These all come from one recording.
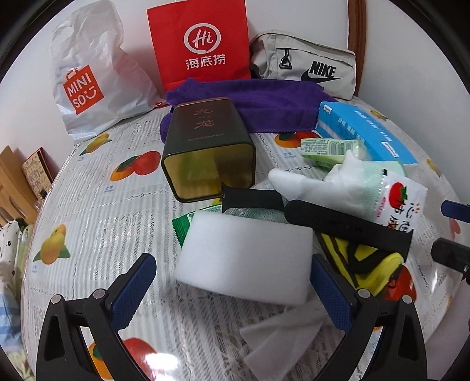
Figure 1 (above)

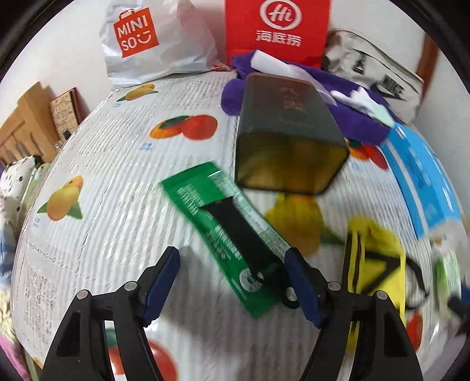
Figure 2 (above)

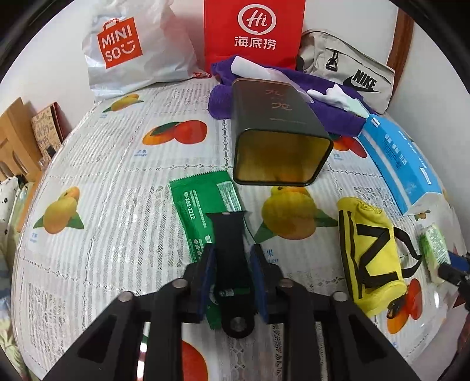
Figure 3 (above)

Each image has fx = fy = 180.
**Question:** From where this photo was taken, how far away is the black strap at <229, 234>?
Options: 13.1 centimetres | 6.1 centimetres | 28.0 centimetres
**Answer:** 13.1 centimetres

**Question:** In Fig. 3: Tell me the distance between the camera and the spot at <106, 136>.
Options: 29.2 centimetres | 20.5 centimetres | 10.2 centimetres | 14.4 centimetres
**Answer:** 20.5 centimetres

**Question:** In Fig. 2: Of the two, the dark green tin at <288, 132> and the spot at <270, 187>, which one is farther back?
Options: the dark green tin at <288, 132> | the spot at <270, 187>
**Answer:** the spot at <270, 187>

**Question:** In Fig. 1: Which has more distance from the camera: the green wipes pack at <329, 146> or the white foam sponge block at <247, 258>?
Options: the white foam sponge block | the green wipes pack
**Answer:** the green wipes pack

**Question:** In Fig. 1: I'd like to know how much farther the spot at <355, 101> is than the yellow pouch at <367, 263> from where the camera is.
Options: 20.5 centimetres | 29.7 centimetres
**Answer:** 29.7 centimetres

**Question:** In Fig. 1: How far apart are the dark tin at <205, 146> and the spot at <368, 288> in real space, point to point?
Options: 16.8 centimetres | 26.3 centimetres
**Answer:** 16.8 centimetres

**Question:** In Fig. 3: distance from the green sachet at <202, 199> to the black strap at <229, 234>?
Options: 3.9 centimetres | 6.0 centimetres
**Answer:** 3.9 centimetres

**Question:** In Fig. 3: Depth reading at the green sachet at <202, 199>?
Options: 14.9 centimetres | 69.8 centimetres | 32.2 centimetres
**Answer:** 14.9 centimetres

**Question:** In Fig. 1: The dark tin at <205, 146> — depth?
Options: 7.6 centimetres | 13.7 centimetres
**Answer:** 13.7 centimetres

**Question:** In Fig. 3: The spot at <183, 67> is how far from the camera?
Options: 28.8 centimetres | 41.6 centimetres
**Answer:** 28.8 centimetres

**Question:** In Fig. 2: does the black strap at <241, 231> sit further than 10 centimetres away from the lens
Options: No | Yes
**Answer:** Yes

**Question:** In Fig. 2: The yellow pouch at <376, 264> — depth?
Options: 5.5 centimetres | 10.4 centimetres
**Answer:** 10.4 centimetres

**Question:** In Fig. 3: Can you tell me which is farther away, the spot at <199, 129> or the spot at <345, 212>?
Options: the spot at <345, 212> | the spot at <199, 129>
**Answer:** the spot at <199, 129>

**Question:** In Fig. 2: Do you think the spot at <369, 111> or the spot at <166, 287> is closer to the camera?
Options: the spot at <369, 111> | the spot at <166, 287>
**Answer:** the spot at <166, 287>

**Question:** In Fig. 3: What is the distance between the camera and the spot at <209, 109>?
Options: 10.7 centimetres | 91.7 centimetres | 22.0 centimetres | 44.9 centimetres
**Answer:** 22.0 centimetres

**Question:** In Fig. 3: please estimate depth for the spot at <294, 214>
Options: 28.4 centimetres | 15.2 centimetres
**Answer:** 15.2 centimetres

